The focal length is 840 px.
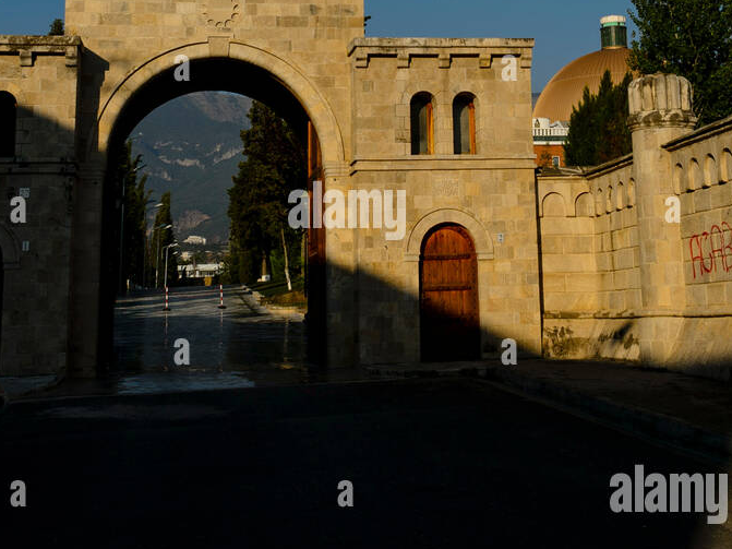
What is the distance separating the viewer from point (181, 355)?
68.1 feet

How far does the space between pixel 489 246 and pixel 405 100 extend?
146 inches

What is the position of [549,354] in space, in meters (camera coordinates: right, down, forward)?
(4.06, 1.76, 18.70)

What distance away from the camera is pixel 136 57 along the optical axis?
18.5 meters

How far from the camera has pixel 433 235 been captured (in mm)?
18575

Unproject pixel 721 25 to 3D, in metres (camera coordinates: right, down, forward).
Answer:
(11.93, -8.35, 28.27)

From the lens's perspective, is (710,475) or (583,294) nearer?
(710,475)

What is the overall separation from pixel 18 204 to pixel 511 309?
10658 millimetres

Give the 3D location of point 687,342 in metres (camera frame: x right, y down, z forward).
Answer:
(5.31, 1.11, 13.99)

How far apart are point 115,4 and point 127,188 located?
139 ft

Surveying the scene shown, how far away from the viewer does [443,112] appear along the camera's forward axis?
61.2 ft

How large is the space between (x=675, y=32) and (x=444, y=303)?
16.1 m

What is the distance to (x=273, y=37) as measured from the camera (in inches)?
748

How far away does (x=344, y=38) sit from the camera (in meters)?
19.3

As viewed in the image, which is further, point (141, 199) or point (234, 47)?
point (141, 199)

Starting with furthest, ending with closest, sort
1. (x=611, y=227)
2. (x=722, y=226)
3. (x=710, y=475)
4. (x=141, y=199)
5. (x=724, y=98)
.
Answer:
(x=141, y=199) > (x=724, y=98) > (x=611, y=227) > (x=722, y=226) > (x=710, y=475)

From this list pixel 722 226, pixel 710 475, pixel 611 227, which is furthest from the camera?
pixel 611 227

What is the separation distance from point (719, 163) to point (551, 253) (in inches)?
234

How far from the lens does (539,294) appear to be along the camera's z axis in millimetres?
18632

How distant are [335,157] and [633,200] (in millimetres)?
6451

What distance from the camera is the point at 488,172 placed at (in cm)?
1865

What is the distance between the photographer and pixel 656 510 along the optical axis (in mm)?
6355

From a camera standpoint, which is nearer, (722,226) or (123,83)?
(722,226)
